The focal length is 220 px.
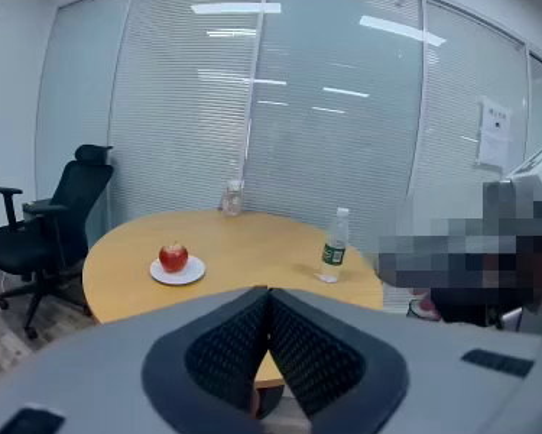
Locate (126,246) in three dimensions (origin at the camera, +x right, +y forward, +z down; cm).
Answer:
(-45.7, 62.4, 10.5)

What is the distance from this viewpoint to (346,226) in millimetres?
589

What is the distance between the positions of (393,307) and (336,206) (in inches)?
30.58

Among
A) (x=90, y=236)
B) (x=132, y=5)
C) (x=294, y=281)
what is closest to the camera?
(x=294, y=281)

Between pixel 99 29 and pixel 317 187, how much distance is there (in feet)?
6.73

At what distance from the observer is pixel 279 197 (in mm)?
1311

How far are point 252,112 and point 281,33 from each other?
0.53 m

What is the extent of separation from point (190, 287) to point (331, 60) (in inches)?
53.09

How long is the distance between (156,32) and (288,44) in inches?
36.12

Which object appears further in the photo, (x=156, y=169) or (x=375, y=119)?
(x=156, y=169)

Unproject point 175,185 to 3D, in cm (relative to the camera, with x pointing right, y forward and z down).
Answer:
(-63.0, 135.7, -19.5)

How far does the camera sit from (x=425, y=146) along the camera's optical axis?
45.47 inches

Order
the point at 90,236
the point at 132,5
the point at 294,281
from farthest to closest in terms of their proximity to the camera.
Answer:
1. the point at 90,236
2. the point at 132,5
3. the point at 294,281

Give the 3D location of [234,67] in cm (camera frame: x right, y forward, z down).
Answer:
(-22.1, 112.7, -90.4)

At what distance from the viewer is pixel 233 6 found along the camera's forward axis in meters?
1.00

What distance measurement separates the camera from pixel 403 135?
3.770 feet

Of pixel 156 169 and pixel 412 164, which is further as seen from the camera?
pixel 156 169

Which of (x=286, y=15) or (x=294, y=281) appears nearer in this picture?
(x=294, y=281)

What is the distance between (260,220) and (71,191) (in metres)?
1.25

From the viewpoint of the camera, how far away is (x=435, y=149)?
115.4 cm

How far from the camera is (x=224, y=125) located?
123.2cm

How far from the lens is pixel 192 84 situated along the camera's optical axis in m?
1.17

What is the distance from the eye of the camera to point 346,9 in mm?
960
